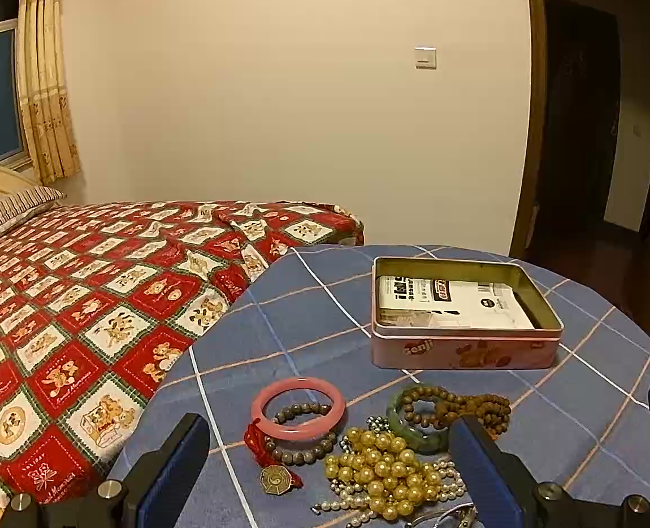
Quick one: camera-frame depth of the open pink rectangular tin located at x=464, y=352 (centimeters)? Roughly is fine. about 30 centimeters
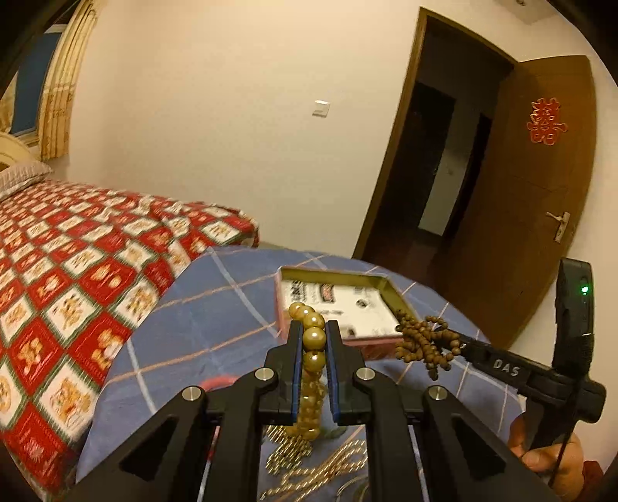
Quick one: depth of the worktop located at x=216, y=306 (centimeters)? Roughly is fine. about 31 centimeters
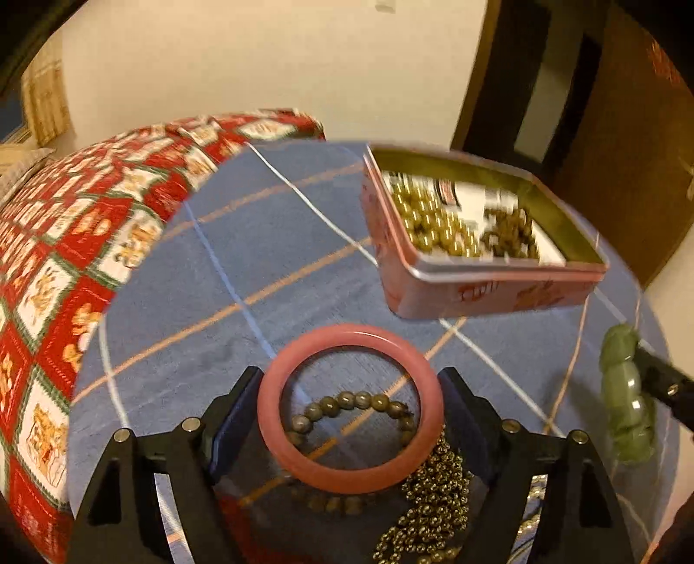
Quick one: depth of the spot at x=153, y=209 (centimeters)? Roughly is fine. about 19 centimeters
